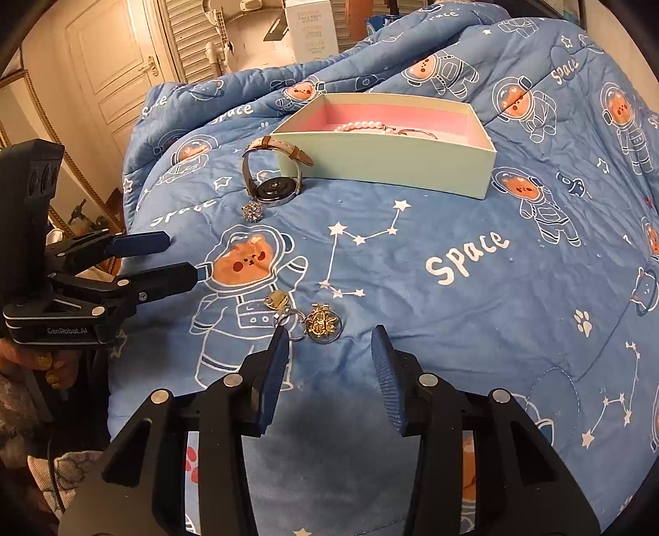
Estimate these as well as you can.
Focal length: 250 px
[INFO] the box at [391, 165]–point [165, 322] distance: 21 centimetres
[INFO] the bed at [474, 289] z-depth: 14 centimetres
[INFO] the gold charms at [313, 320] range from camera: 14 centimetres
